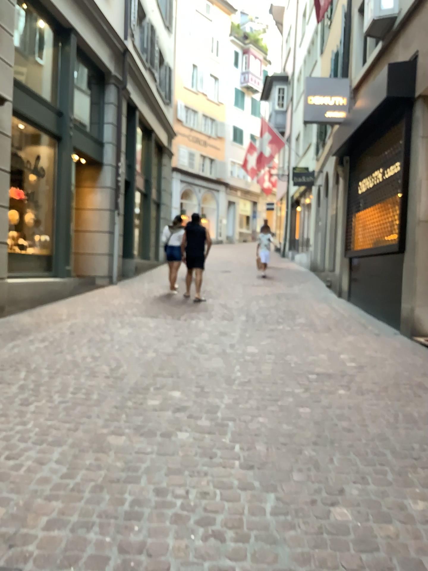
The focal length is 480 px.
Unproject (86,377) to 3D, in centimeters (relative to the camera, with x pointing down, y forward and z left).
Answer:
(82, 406, 107)

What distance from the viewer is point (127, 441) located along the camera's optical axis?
2867 mm

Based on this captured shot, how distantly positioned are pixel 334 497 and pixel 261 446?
2.04ft

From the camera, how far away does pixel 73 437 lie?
2.92 meters

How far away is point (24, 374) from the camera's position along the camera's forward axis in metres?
4.06

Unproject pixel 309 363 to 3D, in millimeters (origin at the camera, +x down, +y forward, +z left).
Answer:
(805, 4594, -924)

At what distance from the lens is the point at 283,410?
3426 millimetres

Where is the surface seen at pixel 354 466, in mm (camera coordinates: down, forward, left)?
(1019, 2623, -771)

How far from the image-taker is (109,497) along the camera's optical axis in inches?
89.5

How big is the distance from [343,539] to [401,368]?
278 cm

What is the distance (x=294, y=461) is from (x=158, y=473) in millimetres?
752

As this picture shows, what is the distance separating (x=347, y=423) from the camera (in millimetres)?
3201

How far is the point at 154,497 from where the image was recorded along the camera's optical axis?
7.48ft

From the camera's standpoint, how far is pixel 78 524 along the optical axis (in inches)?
81.5

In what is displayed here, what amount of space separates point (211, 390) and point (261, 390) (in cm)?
39

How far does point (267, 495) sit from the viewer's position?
232 centimetres
